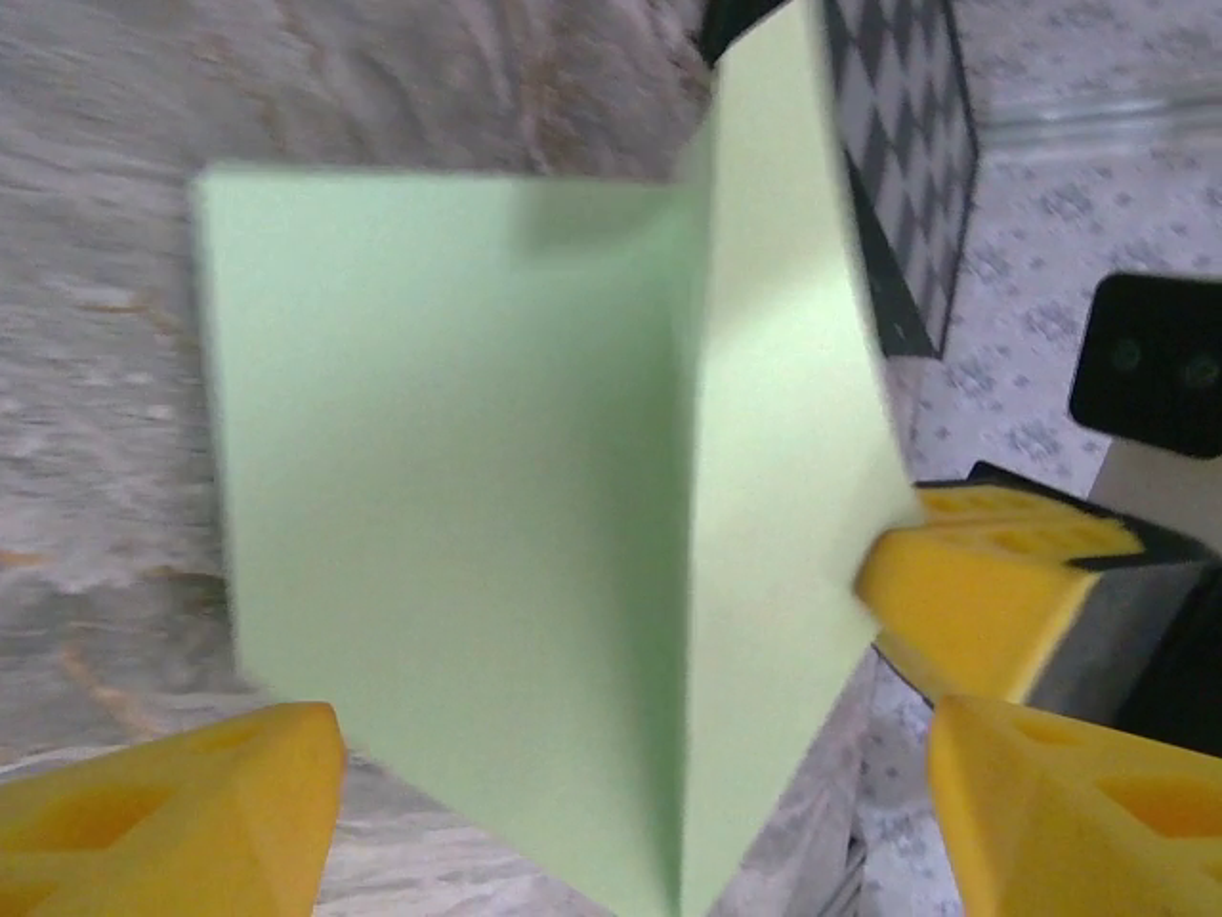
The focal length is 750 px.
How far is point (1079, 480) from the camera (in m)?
0.658
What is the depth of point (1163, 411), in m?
0.181
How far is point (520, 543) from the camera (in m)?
0.151
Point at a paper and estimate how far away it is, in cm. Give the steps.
Location: (524, 491)
Edge pixels: (227, 564), (889, 430)
Span in pixels = sqrt((889 - 227)^2 + (564 - 430)^2) = 675 px
True span ≈ 13.6 cm
Depth = focal length * true span / span in pixels = 750 * 13.6 / 675 = 15.1 cm
